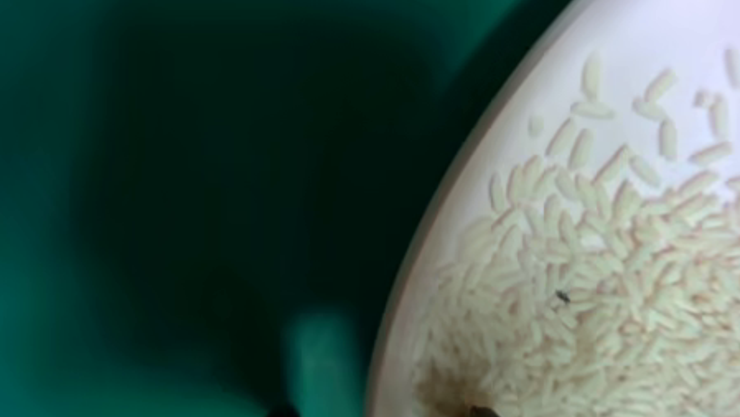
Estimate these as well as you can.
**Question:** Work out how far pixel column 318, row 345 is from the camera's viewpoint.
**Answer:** Roughly 9.4 cm.

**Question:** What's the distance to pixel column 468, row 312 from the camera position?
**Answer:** Its depth is about 8.8 cm.

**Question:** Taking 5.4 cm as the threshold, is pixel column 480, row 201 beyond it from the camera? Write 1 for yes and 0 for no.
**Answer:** 1

